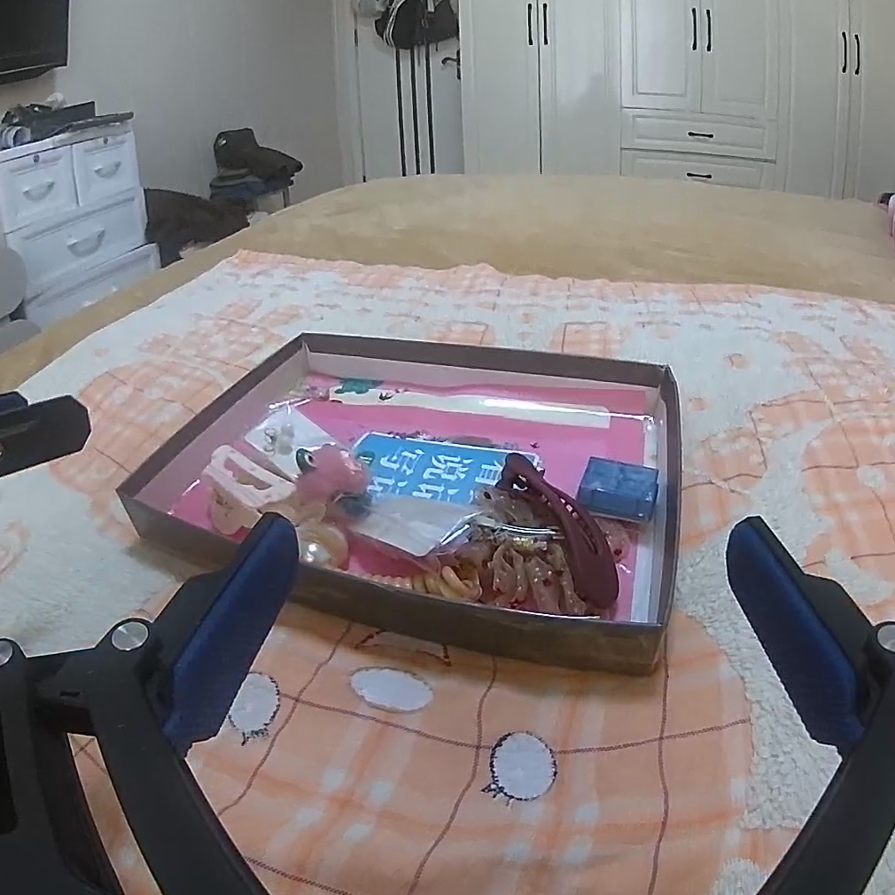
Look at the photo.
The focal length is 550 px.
(1) If the wrist camera were aimed at the wardrobe near <695, 21>, which way should it pan to aim at the pink fluffy ornament near <332, 472>, left or right?
Solution: left
(2) If you ran a tape measure from the lens to each object, which of the wardrobe near <695, 21> or the pink fluffy ornament near <332, 472> would give the smaller reading?
Solution: the pink fluffy ornament
(3) Taking error as where the robot ended minus where it should be, in image x increasing rightward: if it should be at the pink fluffy ornament near <332, 472> but ended at the wardrobe near <695, 21>, is the error negative or positive?
Solution: positive
(4) If the arm drove the camera straight at either of the wardrobe near <695, 21> or the pink fluffy ornament near <332, 472> at the same speed, which would leave less time to stop before impact?
Solution: the pink fluffy ornament
